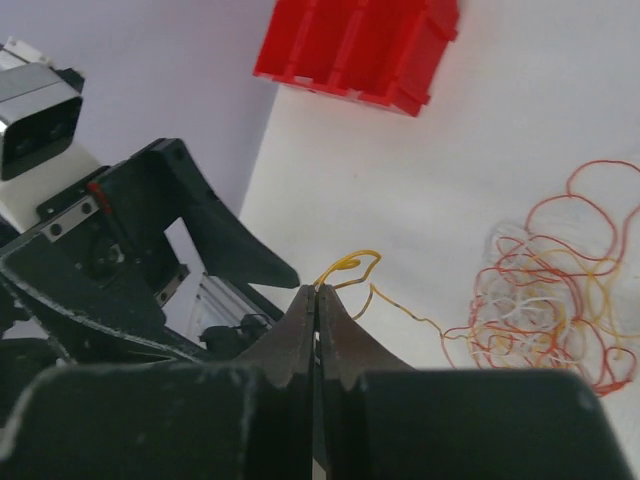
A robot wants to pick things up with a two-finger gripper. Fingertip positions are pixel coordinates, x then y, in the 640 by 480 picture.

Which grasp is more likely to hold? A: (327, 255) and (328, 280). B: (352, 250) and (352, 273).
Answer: B

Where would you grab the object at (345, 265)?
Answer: [[351, 249], [353, 275]]

